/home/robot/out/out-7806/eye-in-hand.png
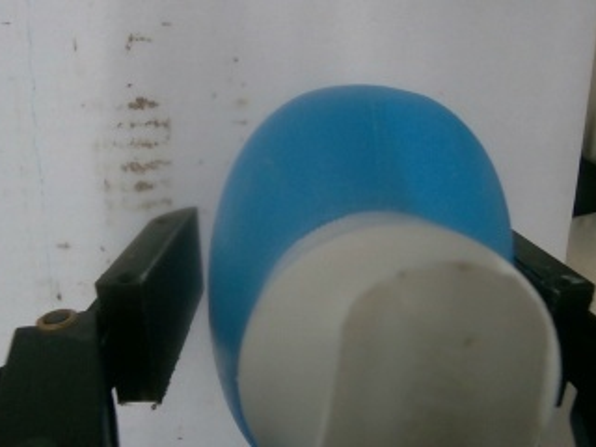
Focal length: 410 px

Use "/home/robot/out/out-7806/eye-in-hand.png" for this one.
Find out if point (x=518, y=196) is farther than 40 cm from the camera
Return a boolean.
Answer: False
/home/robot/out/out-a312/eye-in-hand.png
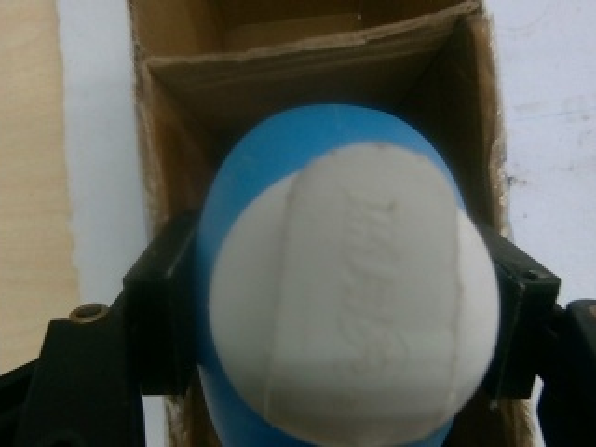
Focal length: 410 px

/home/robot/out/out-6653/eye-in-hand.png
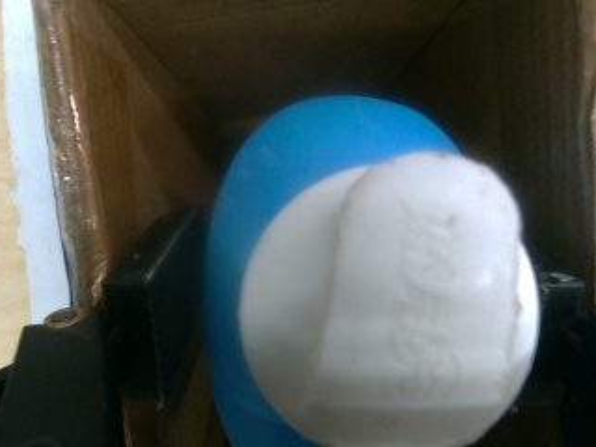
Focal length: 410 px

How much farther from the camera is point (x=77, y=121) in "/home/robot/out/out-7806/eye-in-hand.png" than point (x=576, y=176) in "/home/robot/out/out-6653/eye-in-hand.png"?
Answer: 14.1 cm.
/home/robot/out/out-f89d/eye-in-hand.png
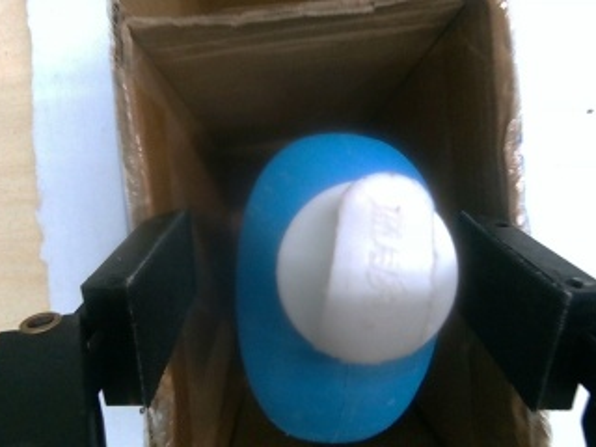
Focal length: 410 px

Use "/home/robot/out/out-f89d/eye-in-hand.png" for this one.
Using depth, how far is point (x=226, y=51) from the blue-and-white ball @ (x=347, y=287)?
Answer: Approx. 8.2 cm.
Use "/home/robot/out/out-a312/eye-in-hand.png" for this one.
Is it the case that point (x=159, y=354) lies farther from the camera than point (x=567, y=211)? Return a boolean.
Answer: False
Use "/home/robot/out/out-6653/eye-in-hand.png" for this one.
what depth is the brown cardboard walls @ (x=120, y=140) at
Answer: Approx. 9.2 cm.
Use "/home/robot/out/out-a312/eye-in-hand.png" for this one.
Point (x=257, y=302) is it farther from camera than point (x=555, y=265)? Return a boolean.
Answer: False
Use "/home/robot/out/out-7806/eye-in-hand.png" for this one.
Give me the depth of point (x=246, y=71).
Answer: Approx. 21.4 cm.
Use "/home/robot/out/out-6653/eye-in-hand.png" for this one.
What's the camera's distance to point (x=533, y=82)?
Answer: Approx. 8.7 cm.
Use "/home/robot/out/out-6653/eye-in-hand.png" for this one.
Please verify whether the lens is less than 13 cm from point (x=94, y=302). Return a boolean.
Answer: True
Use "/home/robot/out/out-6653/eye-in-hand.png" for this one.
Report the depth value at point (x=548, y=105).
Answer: Approx. 8.3 cm.
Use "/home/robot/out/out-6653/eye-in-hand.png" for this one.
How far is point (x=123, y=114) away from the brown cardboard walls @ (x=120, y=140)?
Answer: Approx. 0.8 cm.
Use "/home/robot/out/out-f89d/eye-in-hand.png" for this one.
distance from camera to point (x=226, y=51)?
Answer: Approx. 11.6 cm.
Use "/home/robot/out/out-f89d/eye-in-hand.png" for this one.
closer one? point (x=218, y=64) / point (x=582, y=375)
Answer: Point (x=582, y=375).
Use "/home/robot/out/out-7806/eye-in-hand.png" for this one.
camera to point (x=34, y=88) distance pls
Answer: Approx. 21.6 cm.
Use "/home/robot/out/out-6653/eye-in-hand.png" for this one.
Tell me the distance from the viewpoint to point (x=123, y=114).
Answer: Approx. 9.5 cm.
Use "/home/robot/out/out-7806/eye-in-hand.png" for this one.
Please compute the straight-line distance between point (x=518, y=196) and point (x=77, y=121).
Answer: Approx. 24.7 cm.
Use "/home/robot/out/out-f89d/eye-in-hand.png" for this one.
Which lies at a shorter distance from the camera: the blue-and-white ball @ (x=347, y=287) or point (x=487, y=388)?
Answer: The blue-and-white ball @ (x=347, y=287).
